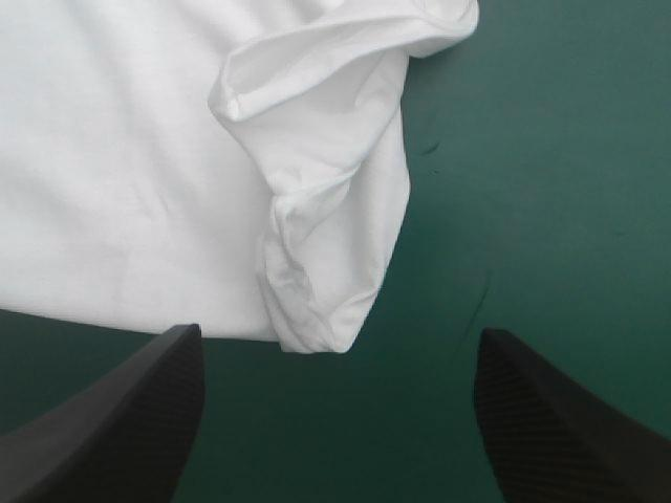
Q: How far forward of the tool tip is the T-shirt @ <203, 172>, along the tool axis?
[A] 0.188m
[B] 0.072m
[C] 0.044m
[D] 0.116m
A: D
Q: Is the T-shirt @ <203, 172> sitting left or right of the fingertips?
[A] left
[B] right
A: A
